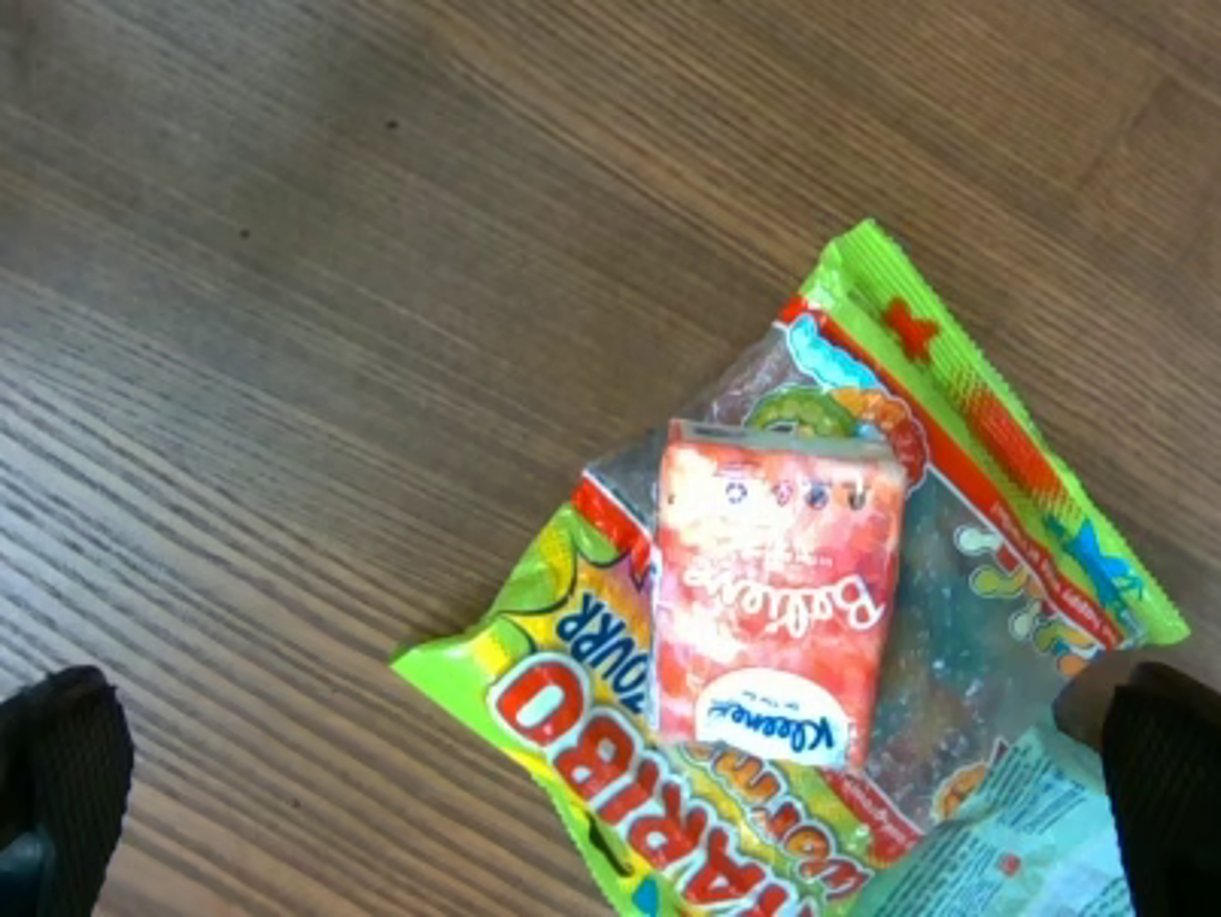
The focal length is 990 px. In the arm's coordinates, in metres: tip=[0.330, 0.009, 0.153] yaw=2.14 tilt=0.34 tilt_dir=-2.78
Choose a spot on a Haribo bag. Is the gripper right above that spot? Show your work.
Haribo bag: at (718, 830)
Going straight down, the gripper lands at: (574, 420)
Offset right in the picture ≈ 0.035 m
Offset up in the picture ≈ -0.101 m
Picture right, in the arm's axes = (cos(yaw), sin(yaw)) = (cos(2.14), sin(2.14)) = (-0.539, 0.842)
Picture up, in the arm's axes = (-sin(yaw), cos(yaw)) = (-0.842, -0.539)
Move = offset right · picture right + offset up · picture up = 0.035 · (-0.539, 0.842) + (-0.101) · (-0.842, -0.539) = (0.066, 0.084) m
New position = tip + move = (0.330, 0.009) + (0.066, 0.084) = (0.396, 0.093) m
Length of the move = √(0.066² + 0.084²) = 0.107 m
Lined up (within 0.02 m)? 0.107 ≥ 0.02, so no
